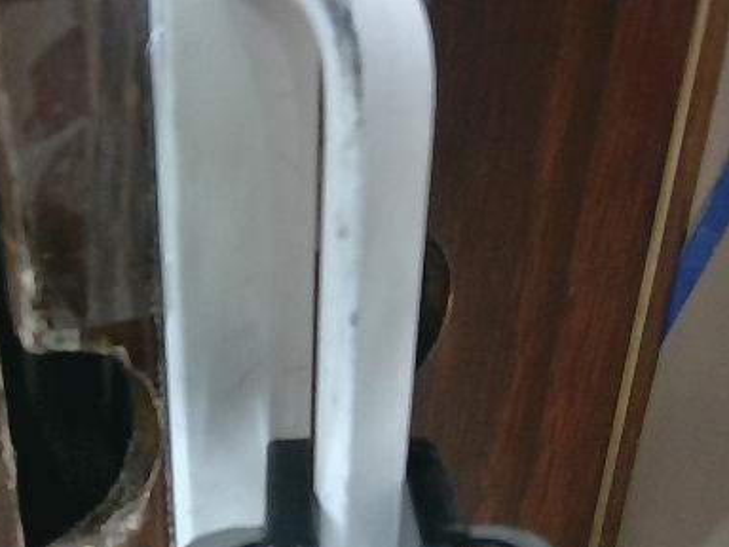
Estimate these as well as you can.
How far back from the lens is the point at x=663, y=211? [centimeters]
Approx. 24.2 centimeters
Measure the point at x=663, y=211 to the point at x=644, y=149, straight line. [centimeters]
Approx. 2.4 centimeters
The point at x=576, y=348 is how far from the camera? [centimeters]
Approx. 23.8 centimeters
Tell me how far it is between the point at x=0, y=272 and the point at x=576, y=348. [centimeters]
Approx. 15.9 centimeters
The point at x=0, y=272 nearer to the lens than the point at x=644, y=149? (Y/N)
Y
